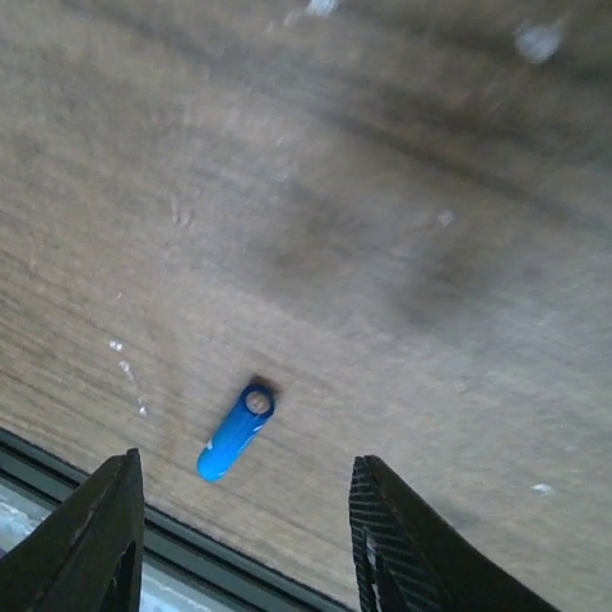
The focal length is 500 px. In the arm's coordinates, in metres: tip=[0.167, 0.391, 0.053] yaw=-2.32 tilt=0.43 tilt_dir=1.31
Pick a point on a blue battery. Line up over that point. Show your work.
Blue battery: at (254, 407)
Where the gripper would land: (322, 359)
Offset right in the picture ≈ -0.016 m
Offset up in the picture ≈ -0.016 m
Picture right, in the arm's axes = (cos(yaw), sin(yaw)) = (cos(-2.32), sin(-2.32)) = (-0.681, -0.732)
Picture up, in the arm's axes = (-sin(yaw), cos(yaw)) = (0.732, -0.681)
Move = offset right × picture right + offset up × picture up = -0.016 × (-0.681, -0.732) + (-0.016) × (0.732, -0.681) = (-0.001, 0.023) m
Target = tip + move = (0.167, 0.391) + (-0.001, 0.023) = (0.166, 0.414) m
Distance to move = √((-0.001)² + 0.023²) = 0.023 m
Already lined up (within 0.02 m)? 0.023 ≥ 0.02, so no
